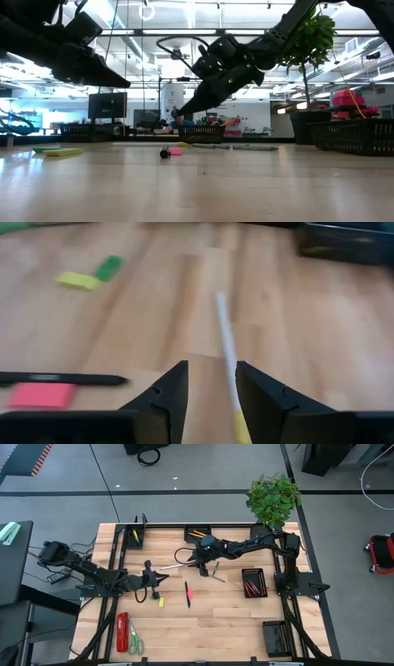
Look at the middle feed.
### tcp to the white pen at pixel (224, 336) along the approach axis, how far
Around 0.105 meters

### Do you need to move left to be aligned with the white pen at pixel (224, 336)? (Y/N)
N

